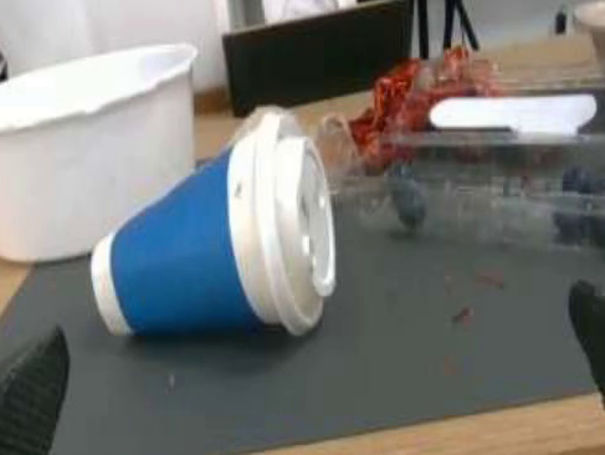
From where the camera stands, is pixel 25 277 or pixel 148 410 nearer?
pixel 148 410

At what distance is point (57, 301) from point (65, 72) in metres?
0.258

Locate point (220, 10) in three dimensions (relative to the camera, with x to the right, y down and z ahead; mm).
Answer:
(-109, -213, 798)

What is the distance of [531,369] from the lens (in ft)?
0.907

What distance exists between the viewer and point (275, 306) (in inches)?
11.43

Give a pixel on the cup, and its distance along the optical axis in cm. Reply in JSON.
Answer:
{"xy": [215, 235], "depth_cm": 29.0}

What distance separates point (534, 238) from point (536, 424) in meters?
0.134

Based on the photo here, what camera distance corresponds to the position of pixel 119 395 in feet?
1.008

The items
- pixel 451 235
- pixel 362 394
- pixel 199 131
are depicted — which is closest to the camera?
pixel 362 394

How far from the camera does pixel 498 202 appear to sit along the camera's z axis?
0.368m

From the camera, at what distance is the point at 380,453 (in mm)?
248

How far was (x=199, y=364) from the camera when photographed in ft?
1.045

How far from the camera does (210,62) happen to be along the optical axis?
0.808 m

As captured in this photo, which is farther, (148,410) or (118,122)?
(118,122)

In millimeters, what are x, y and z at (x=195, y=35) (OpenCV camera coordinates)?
(-141, -188, 793)

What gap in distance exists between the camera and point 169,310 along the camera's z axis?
1.030 ft

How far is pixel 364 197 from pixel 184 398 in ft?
0.566

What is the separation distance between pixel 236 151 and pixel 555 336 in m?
0.169
